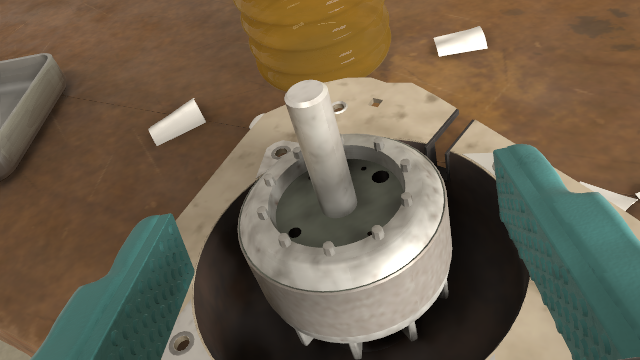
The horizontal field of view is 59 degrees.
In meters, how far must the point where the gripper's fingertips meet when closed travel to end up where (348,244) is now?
0.01

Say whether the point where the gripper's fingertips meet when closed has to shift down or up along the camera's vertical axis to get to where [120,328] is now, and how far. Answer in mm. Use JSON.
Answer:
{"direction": "down", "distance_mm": 21}

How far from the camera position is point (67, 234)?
0.978 feet

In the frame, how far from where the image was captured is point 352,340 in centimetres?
17.8

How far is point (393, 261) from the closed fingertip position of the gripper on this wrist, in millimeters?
23

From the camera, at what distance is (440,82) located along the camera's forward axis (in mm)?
318

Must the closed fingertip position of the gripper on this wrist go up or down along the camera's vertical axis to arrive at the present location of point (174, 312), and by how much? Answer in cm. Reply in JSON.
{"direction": "down", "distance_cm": 2.4}

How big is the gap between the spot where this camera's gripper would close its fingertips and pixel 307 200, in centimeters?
3.6

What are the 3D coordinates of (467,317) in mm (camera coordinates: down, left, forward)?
(51, -54, 210)

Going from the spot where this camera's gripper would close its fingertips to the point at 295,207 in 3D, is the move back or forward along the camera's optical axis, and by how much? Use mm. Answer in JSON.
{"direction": "forward", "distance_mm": 34}

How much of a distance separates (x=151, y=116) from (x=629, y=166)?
268 millimetres

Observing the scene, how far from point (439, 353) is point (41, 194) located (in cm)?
24.4

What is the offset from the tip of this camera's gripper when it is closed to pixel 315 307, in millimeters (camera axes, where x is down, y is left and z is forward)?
(28, 5, 14)

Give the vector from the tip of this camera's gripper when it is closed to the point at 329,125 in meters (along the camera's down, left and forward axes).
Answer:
(-0.024, 0.001, 0.003)

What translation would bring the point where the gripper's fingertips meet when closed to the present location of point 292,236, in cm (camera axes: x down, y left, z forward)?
(0.9, 1.3, 3.0)

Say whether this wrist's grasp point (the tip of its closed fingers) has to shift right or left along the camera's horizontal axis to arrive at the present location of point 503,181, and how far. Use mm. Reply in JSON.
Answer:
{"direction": "right", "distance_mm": 40}

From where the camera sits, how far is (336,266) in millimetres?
159

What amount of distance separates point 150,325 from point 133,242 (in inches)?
0.89

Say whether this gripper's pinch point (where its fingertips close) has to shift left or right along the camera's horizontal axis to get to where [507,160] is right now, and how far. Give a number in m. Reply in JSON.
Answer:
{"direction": "right", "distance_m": 0.040}

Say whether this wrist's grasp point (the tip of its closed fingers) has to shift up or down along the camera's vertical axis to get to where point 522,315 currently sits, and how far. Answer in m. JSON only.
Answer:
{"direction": "down", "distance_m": 0.031}
